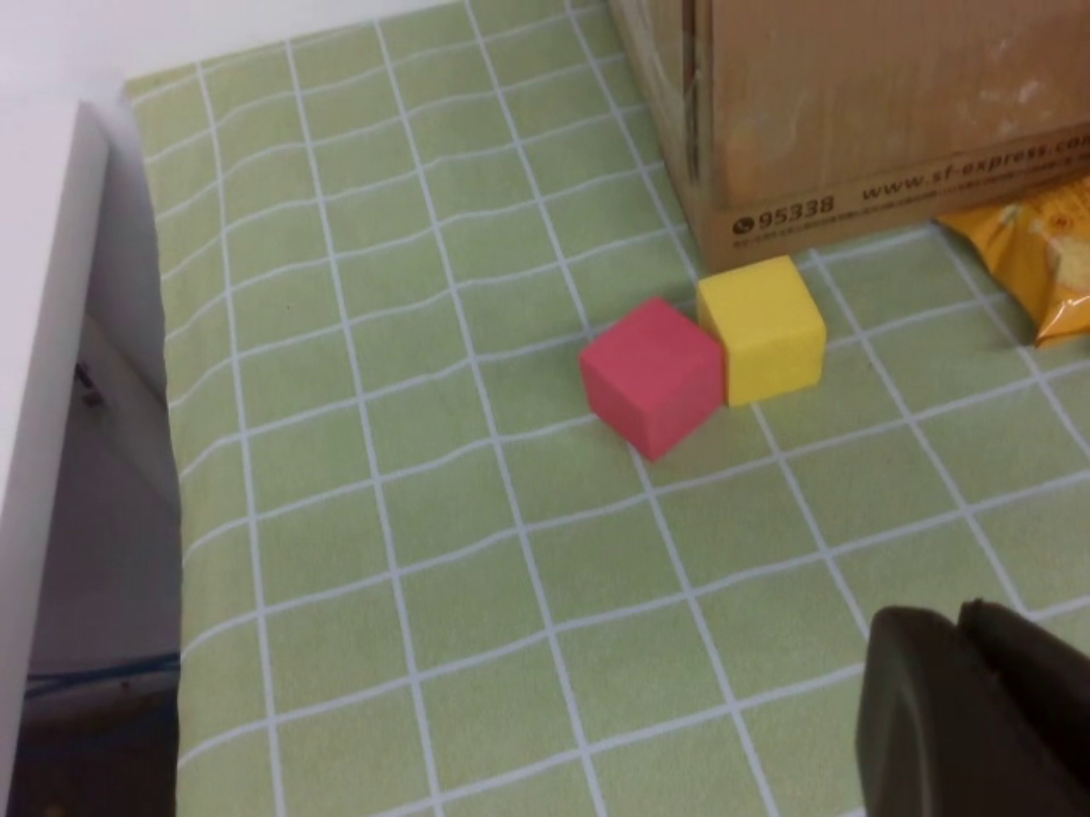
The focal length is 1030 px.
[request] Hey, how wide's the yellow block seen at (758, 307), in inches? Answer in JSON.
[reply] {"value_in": 1.4}
